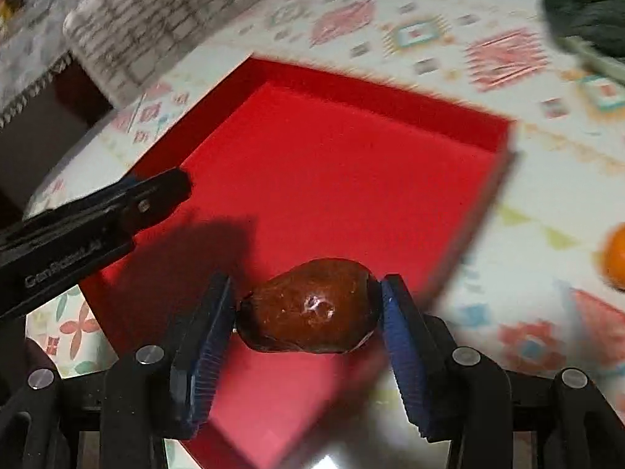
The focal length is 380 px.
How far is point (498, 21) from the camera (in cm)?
30.3
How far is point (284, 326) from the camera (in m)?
0.10
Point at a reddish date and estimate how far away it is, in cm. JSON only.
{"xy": [309, 308], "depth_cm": 10.2}
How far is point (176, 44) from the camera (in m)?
0.64
